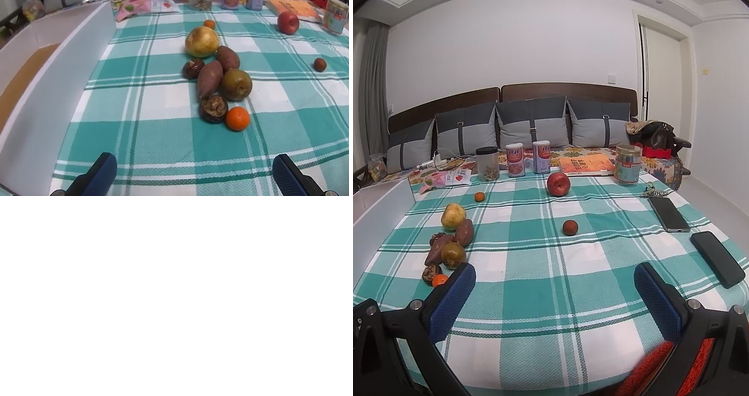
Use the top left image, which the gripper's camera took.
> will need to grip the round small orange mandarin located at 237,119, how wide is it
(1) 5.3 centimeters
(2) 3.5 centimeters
2
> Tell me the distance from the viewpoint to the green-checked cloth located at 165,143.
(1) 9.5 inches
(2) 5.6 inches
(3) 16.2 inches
1
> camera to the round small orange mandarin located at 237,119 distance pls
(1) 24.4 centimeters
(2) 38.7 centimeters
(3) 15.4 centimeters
1
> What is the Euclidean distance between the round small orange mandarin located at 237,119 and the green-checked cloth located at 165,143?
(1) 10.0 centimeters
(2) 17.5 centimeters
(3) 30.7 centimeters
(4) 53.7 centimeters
1
